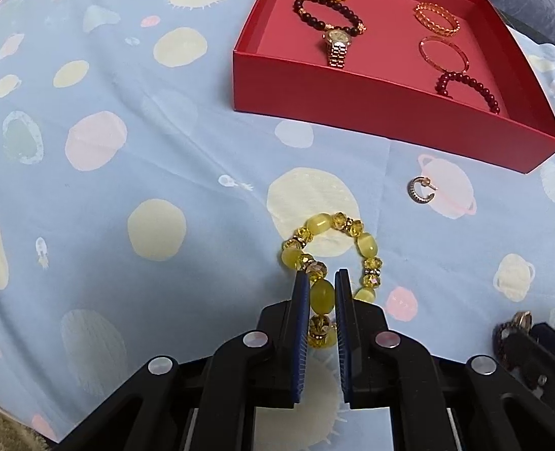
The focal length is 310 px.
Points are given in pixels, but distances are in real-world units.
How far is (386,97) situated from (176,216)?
0.434 ft

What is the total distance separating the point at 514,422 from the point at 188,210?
0.163m

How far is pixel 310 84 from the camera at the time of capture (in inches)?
6.25

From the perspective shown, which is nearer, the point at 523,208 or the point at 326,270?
the point at 326,270

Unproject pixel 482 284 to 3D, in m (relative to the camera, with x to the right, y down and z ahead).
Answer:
(0.125, 0.040, 0.162)

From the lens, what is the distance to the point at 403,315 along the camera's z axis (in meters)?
0.154

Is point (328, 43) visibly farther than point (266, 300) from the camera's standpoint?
Yes

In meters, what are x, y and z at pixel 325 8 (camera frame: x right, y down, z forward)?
(0.039, -0.205, 0.243)

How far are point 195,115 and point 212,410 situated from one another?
17.1 centimetres

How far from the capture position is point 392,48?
0.760 feet

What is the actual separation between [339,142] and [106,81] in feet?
0.580

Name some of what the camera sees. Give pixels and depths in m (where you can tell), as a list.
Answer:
- watch [338, 46]: 0.204 m
- yellow bead bracelet [341, 244]
- red tray [391, 112]: 0.168 m
- blue spotted tablecloth [128, 152]: 0.171 m
- small earring [416, 189]: 0.181 m

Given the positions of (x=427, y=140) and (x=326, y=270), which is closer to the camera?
(x=326, y=270)

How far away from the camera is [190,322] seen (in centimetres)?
14.3

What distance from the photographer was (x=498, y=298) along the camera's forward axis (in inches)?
6.28

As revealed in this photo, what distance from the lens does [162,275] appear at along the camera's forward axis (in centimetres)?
14.9

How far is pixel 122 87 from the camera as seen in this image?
188 mm

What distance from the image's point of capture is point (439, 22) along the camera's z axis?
26.2 centimetres
